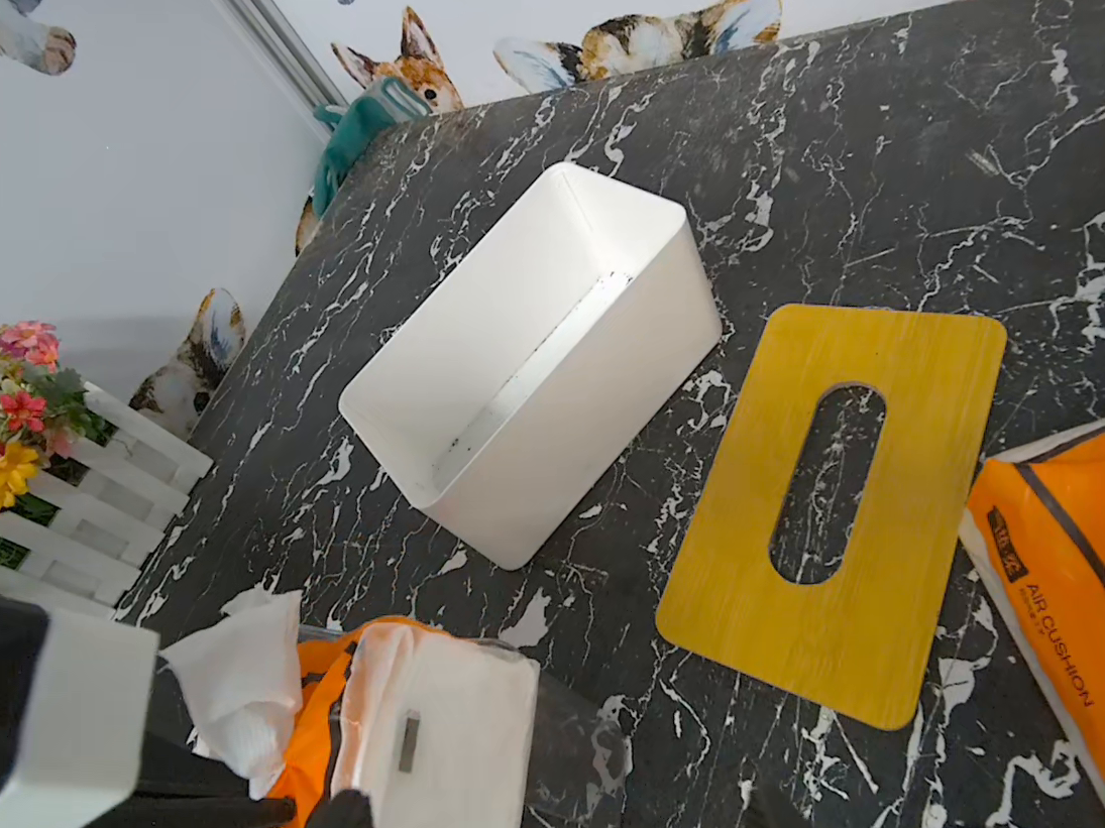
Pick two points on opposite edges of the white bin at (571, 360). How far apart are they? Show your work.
Physical span: about 16.2 cm
Edge pixels: (451, 272), (636, 433)
Span in pixels = sqrt((636 - 451)^2 + (433 - 272)^2) = 245 px
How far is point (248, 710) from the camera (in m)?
0.231
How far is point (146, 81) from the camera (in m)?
0.695
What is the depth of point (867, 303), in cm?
40.3
